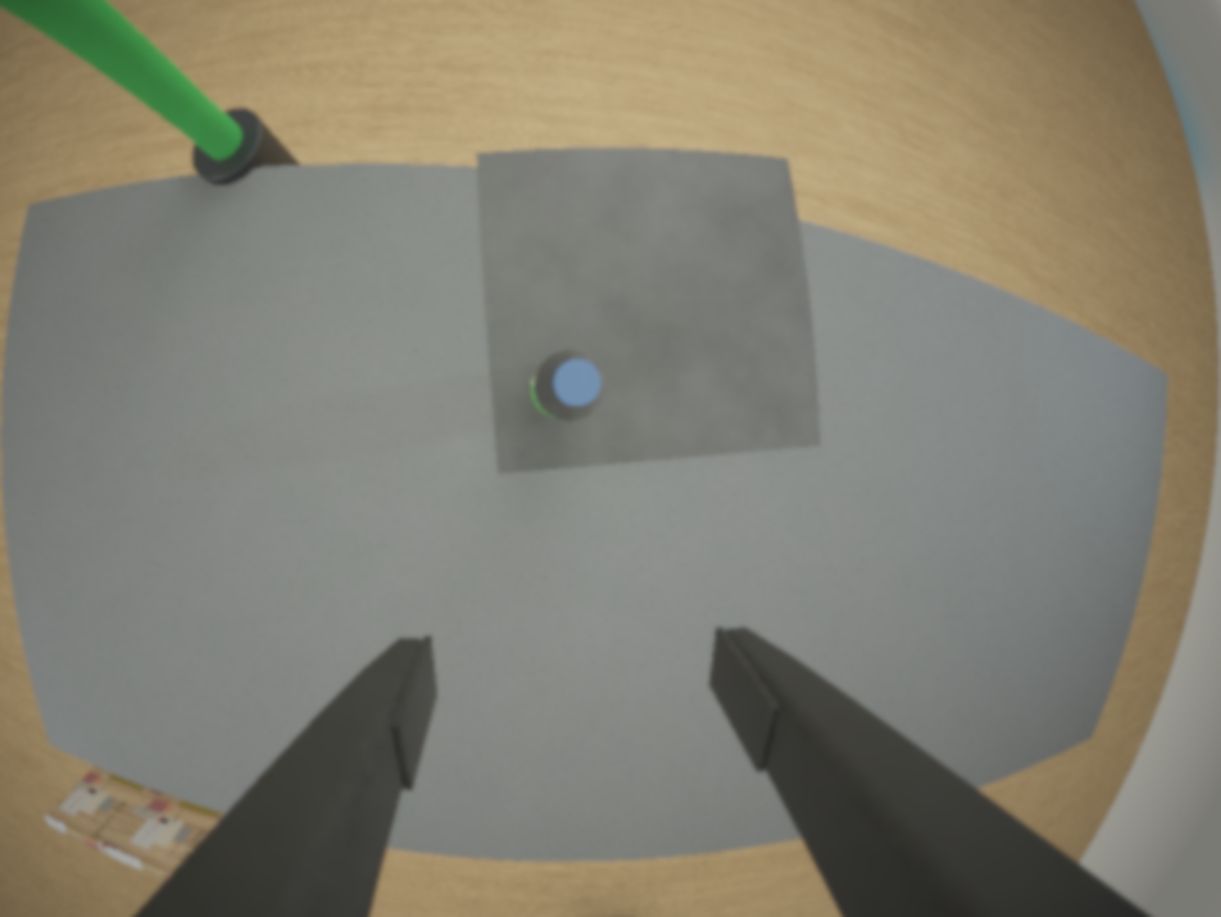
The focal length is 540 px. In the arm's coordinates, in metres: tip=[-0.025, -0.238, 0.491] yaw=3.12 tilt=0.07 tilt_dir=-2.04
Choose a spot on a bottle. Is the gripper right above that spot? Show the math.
Bottle: at (569, 386)
Where the gripper would land: (528, 466)
Offset right in the picture ≈ 0.023 m
Offset up in the picture ≈ 0.070 m
Picture right, in the arm's axes = (cos(yaw), sin(yaw)) = (cos(3.12), sin(3.12)) = (-1.000, 0.022)
Picture up, in the arm's axes = (-sin(yaw), cos(yaw)) = (-0.022, -1.000)
Move = offset right × picture right + offset up × picture up = 0.023 × (-1.000, 0.022) + 0.070 × (-0.022, -1.000) = (-0.025, -0.069) m
Goal = tip + move = (-0.025, -0.238) + (-0.025, -0.069) = (-0.050, -0.307) m
Length of the move = √((-0.025)² + (-0.069)²) = 0.073 m
Lined up (within 0.02 m)? 0.073 ≥ 0.02, so no
